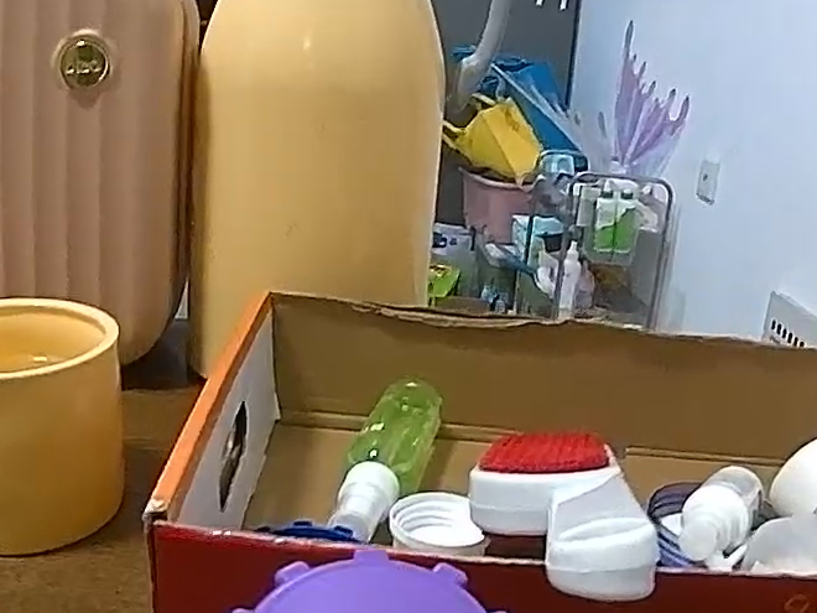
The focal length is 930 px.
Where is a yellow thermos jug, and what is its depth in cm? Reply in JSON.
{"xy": [322, 95], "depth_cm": 44.5}
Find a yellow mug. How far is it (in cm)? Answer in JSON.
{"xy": [6, 442], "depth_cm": 32.2}
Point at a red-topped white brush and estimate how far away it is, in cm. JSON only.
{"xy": [545, 473], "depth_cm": 30.5}
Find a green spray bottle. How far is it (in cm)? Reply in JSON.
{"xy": [396, 436], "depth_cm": 40.4}
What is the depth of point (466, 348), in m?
0.454
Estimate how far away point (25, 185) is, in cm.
44.2
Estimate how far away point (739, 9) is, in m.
1.644
